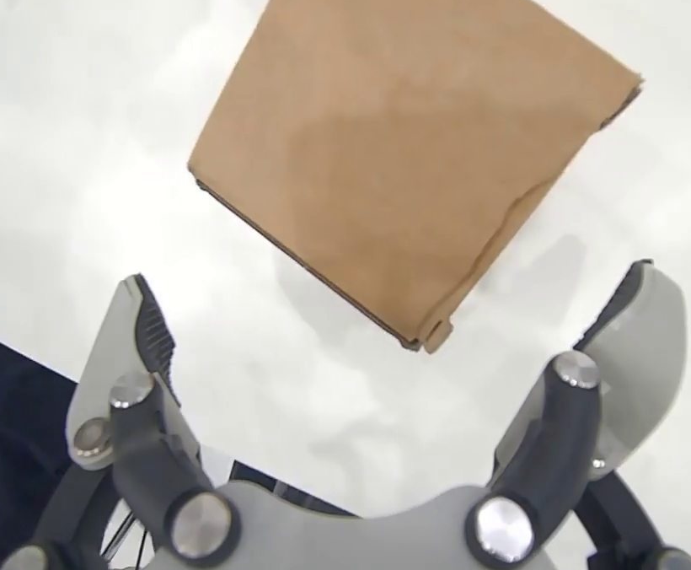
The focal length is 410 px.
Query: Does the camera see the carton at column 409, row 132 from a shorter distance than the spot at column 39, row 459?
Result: Yes.
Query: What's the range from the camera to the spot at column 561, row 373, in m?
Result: I'd estimate 0.078 m.
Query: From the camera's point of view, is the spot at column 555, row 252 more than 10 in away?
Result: No.
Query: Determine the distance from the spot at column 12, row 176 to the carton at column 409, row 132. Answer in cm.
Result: The distance is about 25.3 cm.
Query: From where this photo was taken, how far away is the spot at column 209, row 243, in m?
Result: About 0.212 m from the camera.
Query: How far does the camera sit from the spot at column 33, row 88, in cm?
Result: Around 20.9 cm.
